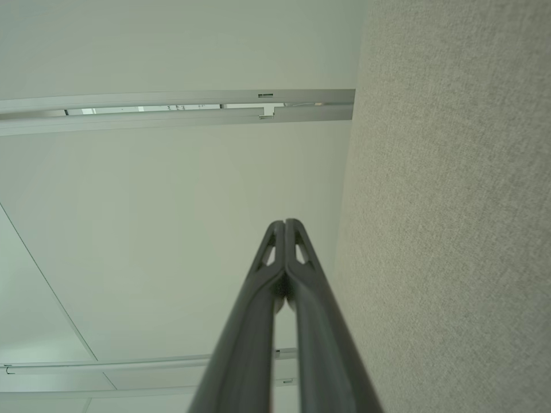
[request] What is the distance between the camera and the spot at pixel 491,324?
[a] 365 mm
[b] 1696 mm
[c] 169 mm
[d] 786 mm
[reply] c
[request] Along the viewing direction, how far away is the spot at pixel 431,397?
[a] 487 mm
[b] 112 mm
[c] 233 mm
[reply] c
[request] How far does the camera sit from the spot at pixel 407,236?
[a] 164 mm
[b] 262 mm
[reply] b
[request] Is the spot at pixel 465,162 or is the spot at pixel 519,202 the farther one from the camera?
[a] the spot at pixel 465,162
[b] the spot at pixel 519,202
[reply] a
